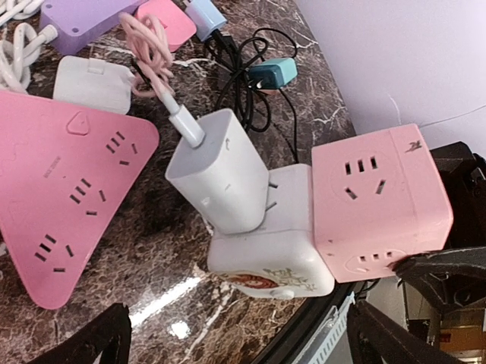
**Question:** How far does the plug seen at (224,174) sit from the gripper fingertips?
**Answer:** About 58 mm.

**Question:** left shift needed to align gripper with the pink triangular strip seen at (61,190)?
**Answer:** Yes

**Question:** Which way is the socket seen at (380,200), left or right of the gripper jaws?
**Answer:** I'd say right.

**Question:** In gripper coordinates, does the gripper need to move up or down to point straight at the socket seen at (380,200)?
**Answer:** In the gripper's frame, the vertical direction toward the socket seen at (380,200) is up.

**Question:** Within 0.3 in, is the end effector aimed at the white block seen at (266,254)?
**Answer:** No

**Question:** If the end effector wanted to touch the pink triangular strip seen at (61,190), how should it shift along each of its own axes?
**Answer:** Move the gripper 107 mm left, 29 mm up and 55 mm forward.

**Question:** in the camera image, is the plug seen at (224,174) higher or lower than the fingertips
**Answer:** In the camera image, the plug seen at (224,174) appears higher than the fingertips.

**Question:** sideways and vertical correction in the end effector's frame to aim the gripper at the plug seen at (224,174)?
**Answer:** In the gripper frame, pointing the fingers straight at the plug seen at (224,174) calls for a shift of 7 mm left and 50 mm up.

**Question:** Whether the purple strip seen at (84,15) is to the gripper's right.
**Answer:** No

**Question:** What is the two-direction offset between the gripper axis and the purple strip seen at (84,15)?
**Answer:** The alignment correction needed for the purple strip seen at (84,15) in the tool frame is 129 mm left and 149 mm up.

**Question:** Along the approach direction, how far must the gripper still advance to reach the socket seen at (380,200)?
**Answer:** The socket seen at (380,200): 23 mm.

